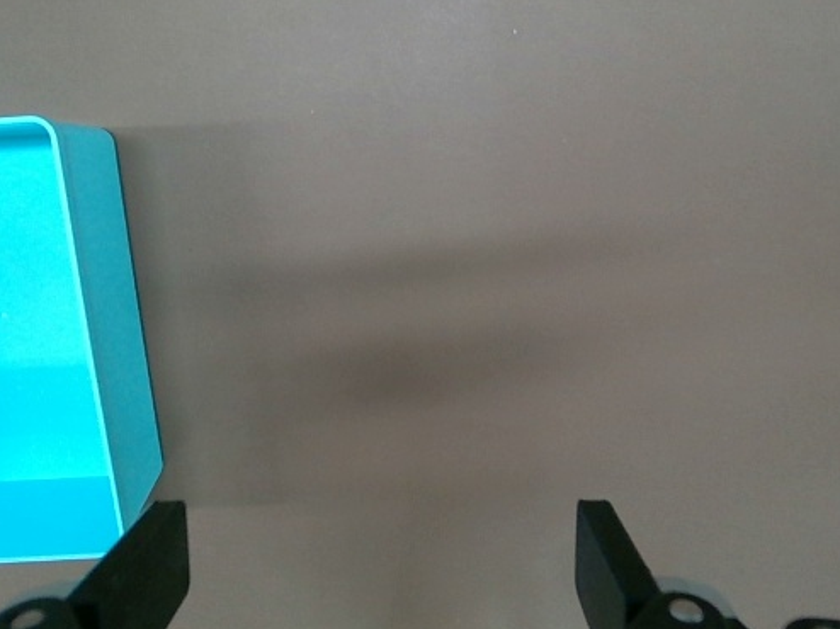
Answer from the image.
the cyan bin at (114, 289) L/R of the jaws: left
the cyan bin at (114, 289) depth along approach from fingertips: 0.336 m
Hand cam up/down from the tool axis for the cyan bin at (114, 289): up
